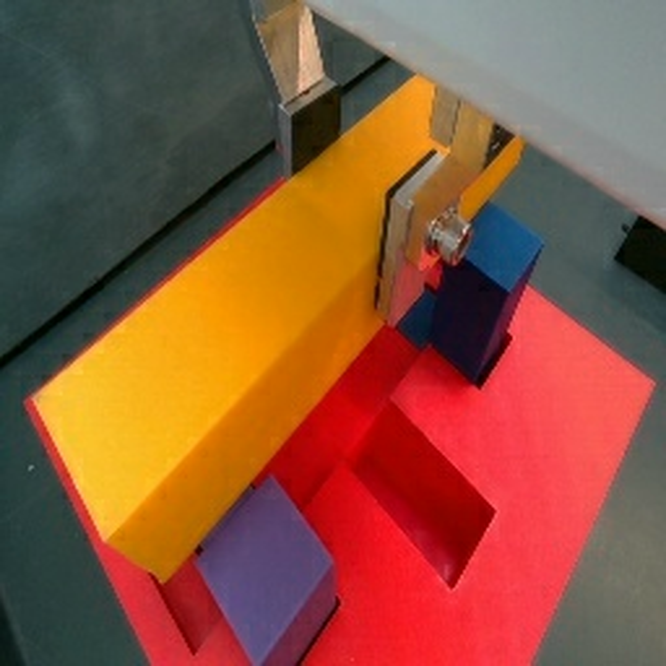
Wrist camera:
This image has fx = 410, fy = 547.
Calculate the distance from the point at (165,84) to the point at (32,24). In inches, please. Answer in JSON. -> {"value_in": 3.5}
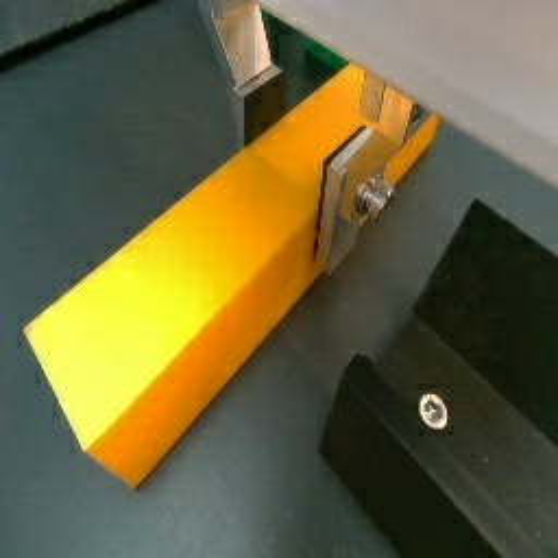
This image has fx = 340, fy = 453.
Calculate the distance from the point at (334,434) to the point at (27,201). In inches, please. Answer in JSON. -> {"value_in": 6.9}
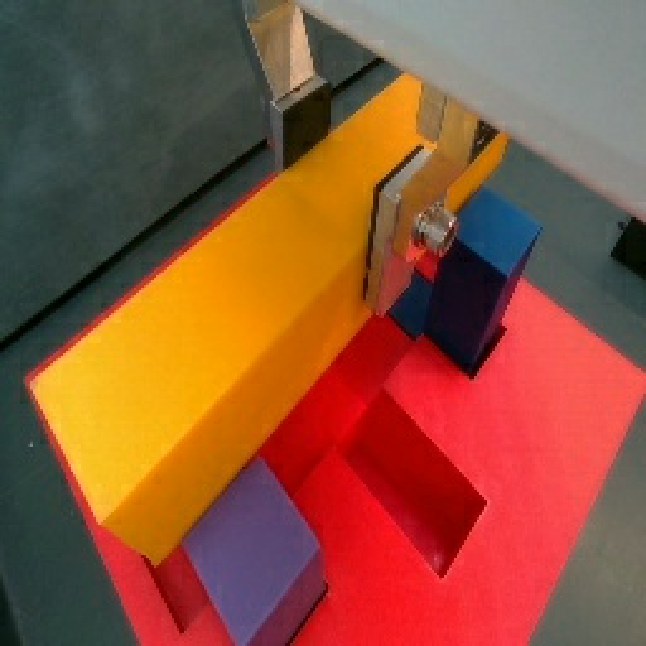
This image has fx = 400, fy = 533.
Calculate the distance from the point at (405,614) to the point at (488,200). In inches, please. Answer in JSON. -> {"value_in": 5.3}
